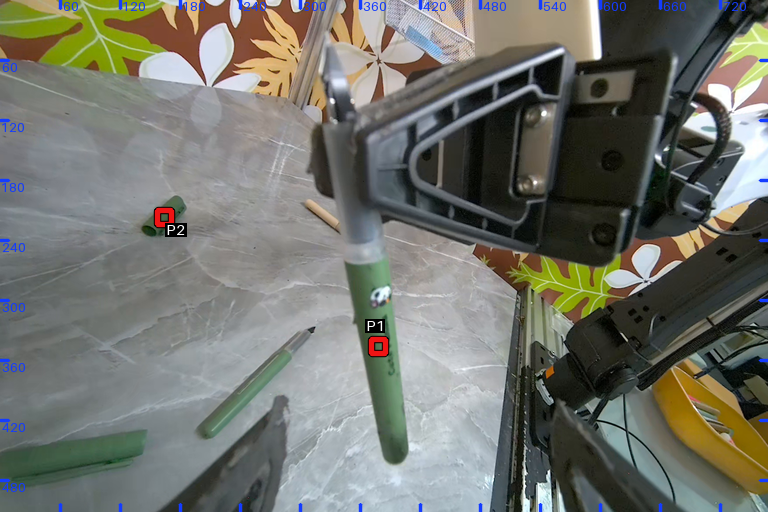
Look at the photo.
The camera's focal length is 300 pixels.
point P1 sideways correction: 1 cm left
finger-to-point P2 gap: 34 cm
